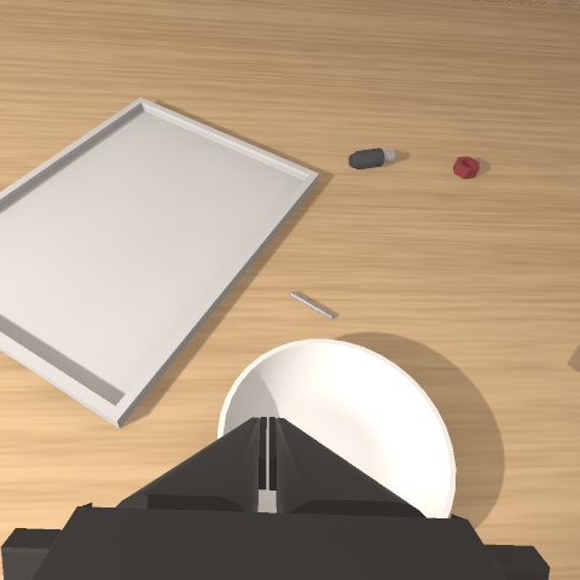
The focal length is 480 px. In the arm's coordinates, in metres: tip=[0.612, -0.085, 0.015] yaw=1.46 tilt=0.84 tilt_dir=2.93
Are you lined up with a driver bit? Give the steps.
Driver bit: at (312, 305)
Spot straight below the gripper: (243, 506)
Offset right in the image: about 0.043 m
Offset up in the image: about 0.138 m
Image right, in the arm's axes = (cos(yaw), sin(yaw)) = (cos(1.46), sin(1.46)) = (0.111, 0.994)
Image up, in the arm's axes = (-sin(yaw), cos(yaw)) = (-0.994, 0.111)
Move = offset right * image right + offset up * image up = 0.043 * (0.111, 0.994) + 0.138 * (-0.994, 0.111) = (-0.132, 0.058) m
Target = tip + move = (0.612, -0.085) + (-0.132, 0.058) = (0.480, -0.027) m
Distance to move = sqrt((-0.132)^2 + 0.058^2) = 0.144 m
Lined up (within 0.02 m)? 0.144 >= 0.02, so no
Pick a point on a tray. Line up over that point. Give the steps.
Tray: at (110, 251)
Spot straight below the gripper: (243, 506)
Offset right in the image: about -0.102 m
Offset up in the image: about 0.172 m
Image right, in the arm's axes = (cos(yaw), sin(yaw)) = (cos(1.46), sin(1.46)) = (0.111, 0.994)
Image up, in the arm's axes = (-sin(yaw), cos(yaw)) = (-0.994, 0.111)
Move = offset right * image right + offset up * image up = -0.102 * (0.111, 0.994) + 0.172 * (-0.994, 0.111) = (-0.182, -0.082) m
Target = tip + move = (0.612, -0.085) + (-0.182, -0.082) = (0.430, -0.167) m
Distance to move = sqrt((-0.182)^2 + (-0.082)^2) = 0.200 m
Already lined up (within 0.02 m)? 0.200 >= 0.02, so no
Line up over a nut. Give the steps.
Nut: at (465, 167)
Spot straight below the gripper: (243, 506)
Offset right in the image: about 0.190 m
Offset up in the image: about 0.301 m
Image right, in the arm's axes = (cos(yaw), sin(yaw)) = (cos(1.46), sin(1.46)) = (0.111, 0.994)
Image up, in the arm's axes = (-sin(yaw), cos(yaw)) = (-0.994, 0.111)
Move = offset right * image right + offset up * image up = 0.190 * (0.111, 0.994) + 0.301 * (-0.994, 0.111) = (-0.278, 0.222) m
Target = tip + move = (0.612, -0.085) + (-0.278, 0.222) = (0.334, 0.137) m
Distance to move = sqrt((-0.278)^2 + 0.222^2) = 0.356 m
Already lined up (within 0.02 m)? 0.356 >= 0.02, so no
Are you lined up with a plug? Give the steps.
Plug: at (370, 158)
Spot straight below the gripper: (243, 506)
Offset right in the image: about 0.101 m
Offset up in the image: about 0.296 m
Image right, in the arm's axes = (cos(yaw), sin(yaw)) = (cos(1.46), sin(1.46)) = (0.111, 0.994)
Image up, in the arm's axes = (-sin(yaw), cos(yaw)) = (-0.994, 0.111)
Move = offset right * image right + offset up * image up = 0.101 * (0.111, 0.994) + 0.296 * (-0.994, 0.111) = (-0.283, 0.133) m
Target = tip + move = (0.612, -0.085) + (-0.283, 0.133) = (0.329, 0.048) m
Distance to move = sqrt((-0.283)^2 + 0.133^2) = 0.313 m
Lined up (within 0.02 m)? 0.313 >= 0.02, so no
